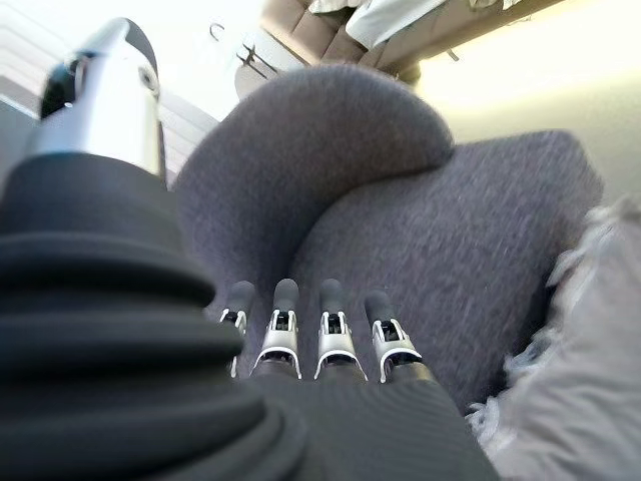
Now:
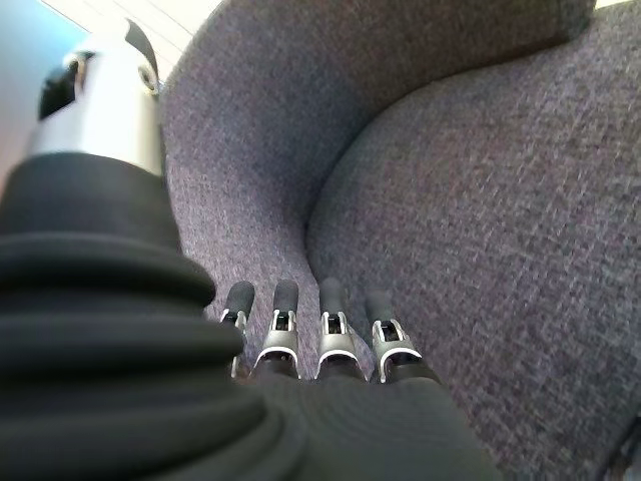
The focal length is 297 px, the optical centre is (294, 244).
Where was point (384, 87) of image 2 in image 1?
[331, 186]
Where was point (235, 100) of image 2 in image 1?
[221, 200]
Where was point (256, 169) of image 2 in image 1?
[236, 250]
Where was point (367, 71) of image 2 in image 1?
[317, 175]
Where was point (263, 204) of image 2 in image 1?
[241, 276]
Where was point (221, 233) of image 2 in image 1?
hidden
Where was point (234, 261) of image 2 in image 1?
hidden
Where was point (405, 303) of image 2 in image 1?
hidden
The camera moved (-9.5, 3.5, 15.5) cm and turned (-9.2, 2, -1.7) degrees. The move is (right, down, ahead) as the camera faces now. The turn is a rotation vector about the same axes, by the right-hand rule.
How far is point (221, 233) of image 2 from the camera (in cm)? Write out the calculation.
In image 1: hidden, so can't triangulate
Estimated depth ≈ 40.7 cm
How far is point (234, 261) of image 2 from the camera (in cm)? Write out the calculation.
In image 1: hidden, so can't triangulate
Estimated depth ≈ 37.7 cm
